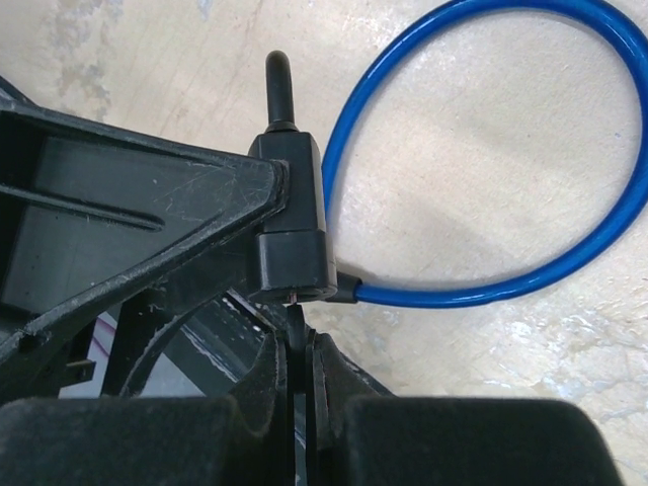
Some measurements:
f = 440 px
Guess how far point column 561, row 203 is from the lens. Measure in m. 0.254
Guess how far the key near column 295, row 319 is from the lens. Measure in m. 0.133
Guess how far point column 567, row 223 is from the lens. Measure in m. 0.255
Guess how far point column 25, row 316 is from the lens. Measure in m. 0.120
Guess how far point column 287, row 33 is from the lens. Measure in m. 0.314
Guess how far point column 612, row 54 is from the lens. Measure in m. 0.227
